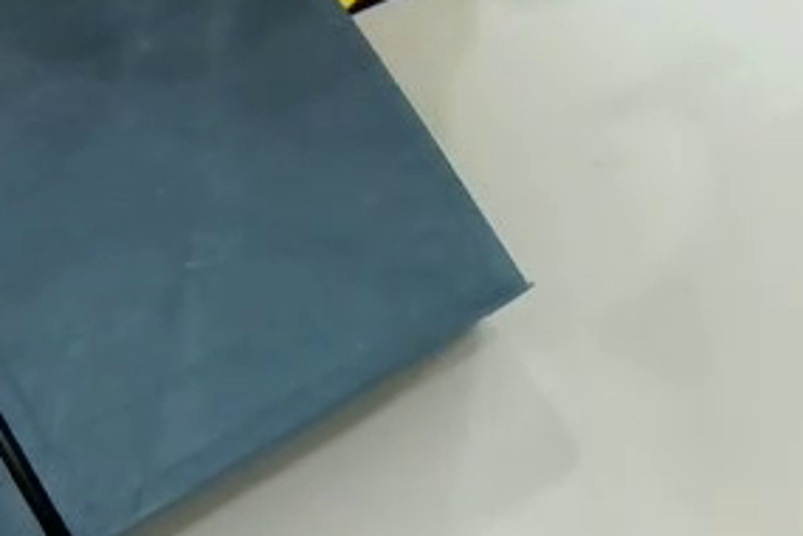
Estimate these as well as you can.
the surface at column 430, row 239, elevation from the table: 6.9 cm
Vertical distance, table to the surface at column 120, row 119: 9.7 cm
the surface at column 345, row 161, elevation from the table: 8.1 cm
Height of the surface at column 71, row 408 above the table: 7.2 cm
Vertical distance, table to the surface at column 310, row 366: 6.4 cm
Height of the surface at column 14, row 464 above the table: 6.5 cm
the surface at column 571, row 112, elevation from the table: 0.0 cm
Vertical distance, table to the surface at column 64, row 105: 10.2 cm
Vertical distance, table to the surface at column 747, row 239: 0.0 cm
